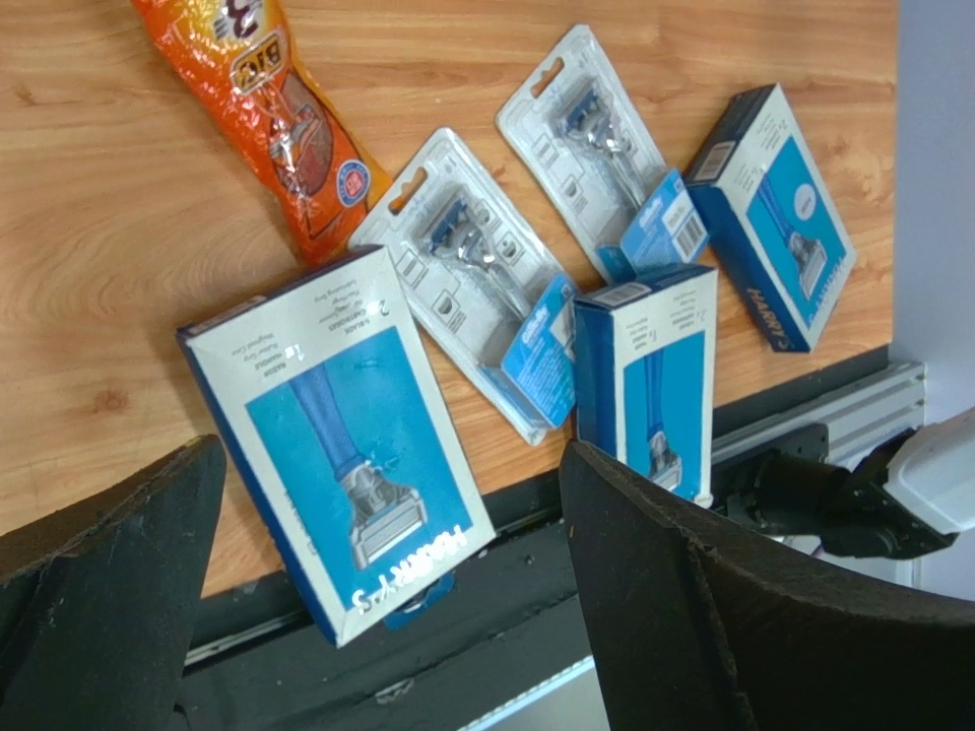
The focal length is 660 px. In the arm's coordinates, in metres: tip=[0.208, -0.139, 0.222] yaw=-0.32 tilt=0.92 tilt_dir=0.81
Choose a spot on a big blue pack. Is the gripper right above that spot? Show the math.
Big blue pack: pixel (360, 442)
Going straight down, the gripper lands at: (206, 385)
Offset right in the image ≈ 0.082 m
Offset up in the image ≈ -0.033 m
Image right, in the arm's axes = (cos(yaw), sin(yaw)) = (cos(-0.32), sin(-0.32)) = (0.949, -0.315)
Image up, in the arm's axes = (-sin(yaw), cos(yaw)) = (0.315, 0.949)
Move = offset right * image right + offset up * image up = 0.082 * (0.949, -0.315) + (-0.033) * (0.315, 0.949) = (0.067, -0.057) m
Goal = tip + move = (0.208, -0.139) + (0.067, -0.057) = (0.275, -0.196) m
Distance to move = sqrt(0.067^2 + (-0.057)^2) = 0.088 m
Lined up (within 0.02 m)? 0.088 >= 0.02, so no
